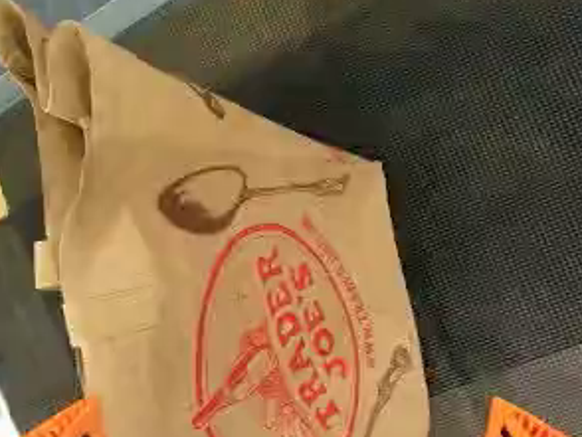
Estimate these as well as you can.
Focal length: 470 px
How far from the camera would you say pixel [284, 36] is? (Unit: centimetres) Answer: Roughly 54.5 cm.
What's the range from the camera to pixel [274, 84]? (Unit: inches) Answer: Roughly 21.4 in.
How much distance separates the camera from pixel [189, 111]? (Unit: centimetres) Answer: Roughly 24.0 cm.
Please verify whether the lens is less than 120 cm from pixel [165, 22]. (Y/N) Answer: Y.
